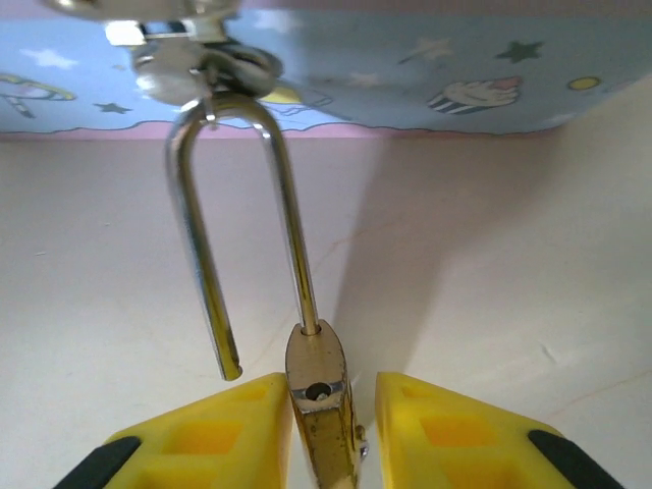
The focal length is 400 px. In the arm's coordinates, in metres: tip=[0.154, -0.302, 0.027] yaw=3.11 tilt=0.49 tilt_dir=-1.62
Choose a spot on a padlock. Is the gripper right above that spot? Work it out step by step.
Padlock: at (324, 408)
Where the gripper would land: (333, 393)
Error right in the picture ≈ -0.001 m
Error up in the picture ≈ 0.003 m
Picture right, in the arm's axes = (cos(yaw), sin(yaw)) = (cos(3.11), sin(3.11)) = (-1.000, 0.032)
Picture up, in the arm's axes = (-sin(yaw), cos(yaw)) = (-0.032, -1.000)
Move = error right × picture right + error up × picture up = -0.001 × (-1.000, 0.032) + 0.003 × (-0.032, -1.000) = (0.001, -0.003) m
Goal = tip + move = (0.154, -0.302) + (0.001, -0.003) = (0.155, -0.305) m
Length of the move = √(0.001² + (-0.003)²) = 0.003 m
Lined up (within 0.02 m)? 0.003 < 0.02, so yes
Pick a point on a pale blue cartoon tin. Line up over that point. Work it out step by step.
Pale blue cartoon tin: at (408, 61)
Where the gripper would land: (333, 393)
Error right in the picture ≈ 0.013 m
Error up in the picture ≈ 0.063 m
Picture right, in the arm's axes = (cos(yaw), sin(yaw)) = (cos(3.11), sin(3.11)) = (-1.000, 0.032)
Picture up, in the arm's axes = (-sin(yaw), cos(yaw)) = (-0.032, -1.000)
Move = error right × picture right + error up × picture up = 0.013 × (-1.000, 0.032) + 0.063 × (-0.032, -1.000) = (-0.015, -0.063) m
Goal = tip + move = (0.154, -0.302) + (-0.015, -0.063) = (0.139, -0.365) m
Length of the move = √((-0.015)² + (-0.063)²) = 0.065 m
Lined up to begin with (within 0.02 m)? 0.065 ≥ 0.02, so no
